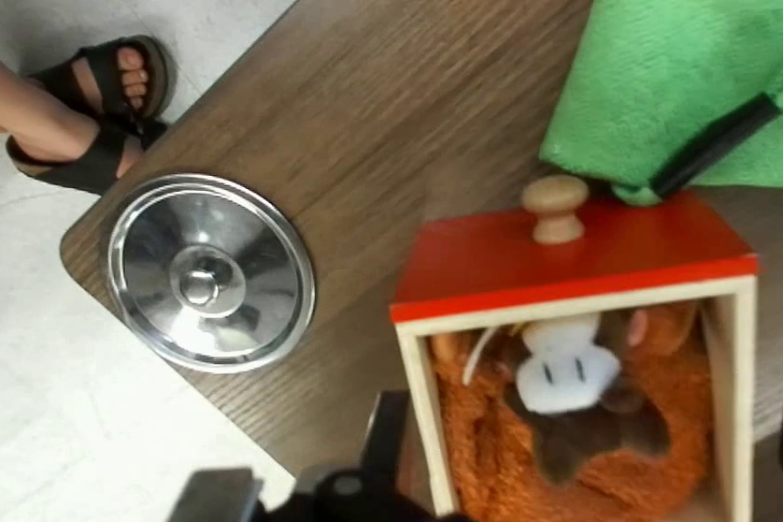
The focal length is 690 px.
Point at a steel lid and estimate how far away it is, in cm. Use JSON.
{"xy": [208, 260], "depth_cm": 31.3}
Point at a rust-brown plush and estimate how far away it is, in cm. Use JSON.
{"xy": [628, 489], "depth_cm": 25.6}
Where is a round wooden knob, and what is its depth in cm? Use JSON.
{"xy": [557, 193], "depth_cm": 23.8}
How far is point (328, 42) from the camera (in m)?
0.271
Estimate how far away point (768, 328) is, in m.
0.314
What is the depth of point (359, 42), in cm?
27.0
